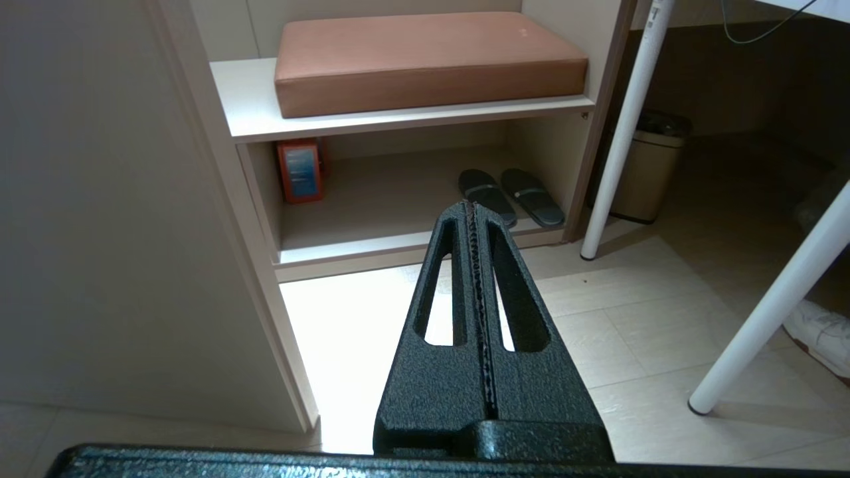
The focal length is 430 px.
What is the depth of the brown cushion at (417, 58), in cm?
99.5
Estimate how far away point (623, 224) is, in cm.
133.4
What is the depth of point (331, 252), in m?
1.155
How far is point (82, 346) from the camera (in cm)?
71.1
